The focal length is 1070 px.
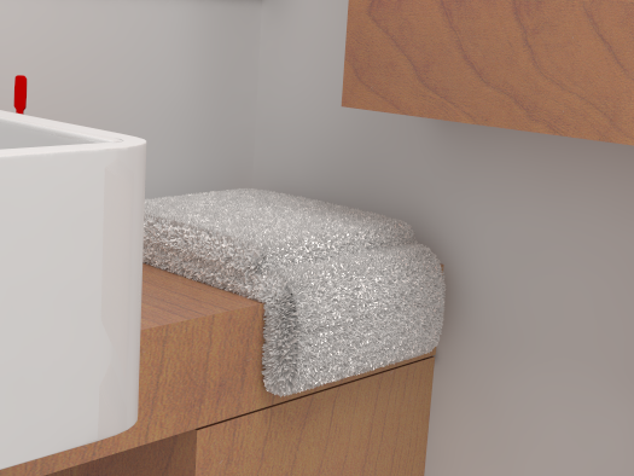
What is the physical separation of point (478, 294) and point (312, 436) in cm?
28

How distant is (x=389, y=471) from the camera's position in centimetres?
140

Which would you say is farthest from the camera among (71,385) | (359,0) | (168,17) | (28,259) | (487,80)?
(168,17)

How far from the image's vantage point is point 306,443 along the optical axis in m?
1.27

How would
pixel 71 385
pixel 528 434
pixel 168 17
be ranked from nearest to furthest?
pixel 71 385 < pixel 528 434 < pixel 168 17

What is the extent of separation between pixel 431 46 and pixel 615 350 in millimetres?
408

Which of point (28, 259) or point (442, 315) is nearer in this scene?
point (28, 259)

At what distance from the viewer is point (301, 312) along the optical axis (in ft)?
3.80

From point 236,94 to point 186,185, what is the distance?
16cm

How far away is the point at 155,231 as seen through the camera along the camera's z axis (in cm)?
128

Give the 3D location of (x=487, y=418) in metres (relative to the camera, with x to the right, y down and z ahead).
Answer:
(0.21, 0.23, 1.39)

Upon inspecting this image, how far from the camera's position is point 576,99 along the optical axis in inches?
42.3

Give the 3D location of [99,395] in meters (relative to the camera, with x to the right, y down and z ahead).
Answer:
(-0.16, 0.12, 0.77)

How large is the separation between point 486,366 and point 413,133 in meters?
0.31

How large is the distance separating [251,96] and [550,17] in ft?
1.99

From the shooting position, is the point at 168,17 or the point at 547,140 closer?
the point at 547,140

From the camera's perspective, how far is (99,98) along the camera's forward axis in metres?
1.39

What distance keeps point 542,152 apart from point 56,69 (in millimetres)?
606

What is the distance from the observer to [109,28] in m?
1.38

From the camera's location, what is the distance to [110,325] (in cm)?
77

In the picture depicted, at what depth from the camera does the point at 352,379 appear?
1308 mm

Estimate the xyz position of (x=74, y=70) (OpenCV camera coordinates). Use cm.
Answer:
(-31, -21, 135)

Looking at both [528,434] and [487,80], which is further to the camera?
[528,434]
